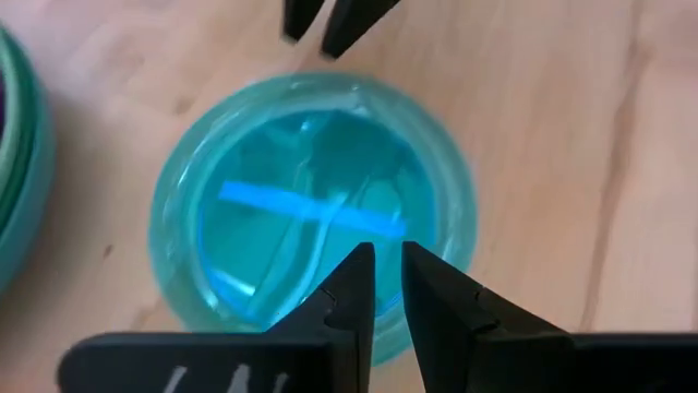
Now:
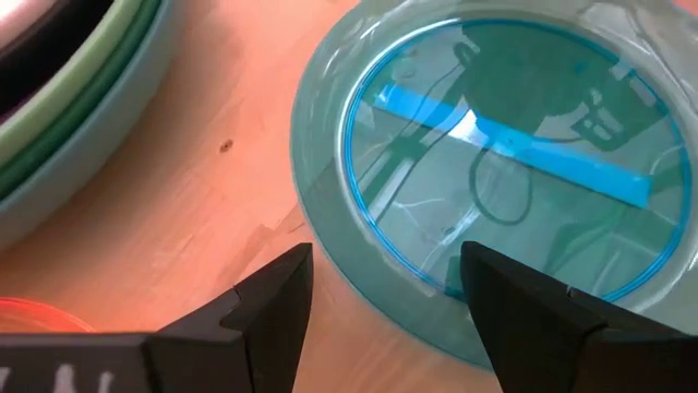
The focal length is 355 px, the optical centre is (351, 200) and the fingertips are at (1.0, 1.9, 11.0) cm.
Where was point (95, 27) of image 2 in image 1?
out of view
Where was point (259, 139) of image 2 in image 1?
[133, 241]
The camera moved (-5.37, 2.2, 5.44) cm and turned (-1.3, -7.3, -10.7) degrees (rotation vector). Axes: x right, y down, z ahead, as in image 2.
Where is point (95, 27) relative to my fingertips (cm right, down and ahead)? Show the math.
In image 1: out of view, so can't triangulate
Estimated depth ≈ 9.9 cm
Right of the camera ≈ -7.3 cm
Down from the camera ≈ -4.9 cm
Offset = (right, down, depth) − fingertips = (-7.3, -4.9, 9.9) − (1.0, 1.9, 11.0) = (-8.3, -6.8, -1.1) cm
Between the fingers? no
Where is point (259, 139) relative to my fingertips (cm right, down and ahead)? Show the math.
In image 1: (133, 241)
Lens distortion: small
Without the rotation = (133, 241) rotated by (1.3, 7.3, 10.7) degrees = (188, 196)
Parallax in x = 188 − 259 = -71 px
Pixels from centre = 188 − 351 = -163 px
Depth = (focal length × move right − pixels from centre × move ahead) / parallax = (355 × (-5.37) − (-163) × 5.44) / (-71) = (-1906.35 − (-886.72)) / (-71) = -1019.63 / (-71) = 14.4 cm
Right of the camera = (x − centre x) × depth / focal length = (259 − 351) × 14.4 / 355 = -3.7 cm
Down from the camera = (y − centre y) × depth / focal length = (139 − 200) × 14.4 / 355 = -2.5 cm
Offset = (right, down, depth) − fingertips = (-3.7, -2.5, 14.4) − (1.0, 1.9, 11.0) = (-4.7, -4.4, 3.4) cm
Between the fingers? no
